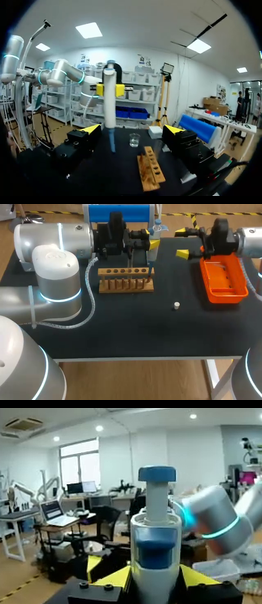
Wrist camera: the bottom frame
what's the real distance point [90, 418] to point [15, 524]
Answer:
2.67 m
which one is more distant point [90, 418] or point [184, 453]
Answer:
Point [184, 453]
What distance is point [150, 411] from the camera at?
Answer:
3.58 m
Estimate depth: point [3, 462].
Answer:
4.10 m
Tell me how far into the scene point [15, 524] sits, measured from the camera.
Answer:
2.67 m
Figure out whether point [220, 449] or point [224, 578] is nearer the camera.
Answer:
Point [224, 578]
Estimate the distance that separates point [184, 453] and point [3, 462].
Answer:
5.01 m
